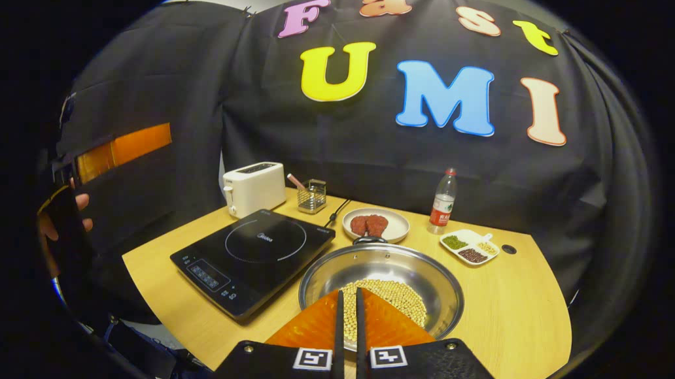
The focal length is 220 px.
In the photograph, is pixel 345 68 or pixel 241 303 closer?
pixel 241 303

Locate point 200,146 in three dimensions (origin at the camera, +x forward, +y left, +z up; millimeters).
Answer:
(934, 735, 280)

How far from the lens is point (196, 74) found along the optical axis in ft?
2.624

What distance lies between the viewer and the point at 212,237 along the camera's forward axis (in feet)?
1.394

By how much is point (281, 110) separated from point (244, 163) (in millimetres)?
345

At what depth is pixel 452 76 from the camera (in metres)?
0.559

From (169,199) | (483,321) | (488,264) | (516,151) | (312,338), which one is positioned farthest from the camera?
(169,199)

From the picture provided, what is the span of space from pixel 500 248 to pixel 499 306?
27.2 cm

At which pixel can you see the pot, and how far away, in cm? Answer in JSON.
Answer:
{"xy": [382, 285], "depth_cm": 37.6}

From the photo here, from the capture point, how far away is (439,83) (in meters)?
0.590

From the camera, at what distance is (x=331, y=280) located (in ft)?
1.213

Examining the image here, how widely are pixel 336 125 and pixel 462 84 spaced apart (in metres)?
0.518

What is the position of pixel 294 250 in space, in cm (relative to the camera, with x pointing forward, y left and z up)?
(42.1, 9.3, -14.6)

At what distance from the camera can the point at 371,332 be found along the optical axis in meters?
0.079

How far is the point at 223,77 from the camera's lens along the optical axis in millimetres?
814

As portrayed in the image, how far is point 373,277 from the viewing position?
397mm

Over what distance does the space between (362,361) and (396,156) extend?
28.92 inches

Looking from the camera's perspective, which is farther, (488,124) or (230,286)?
(488,124)
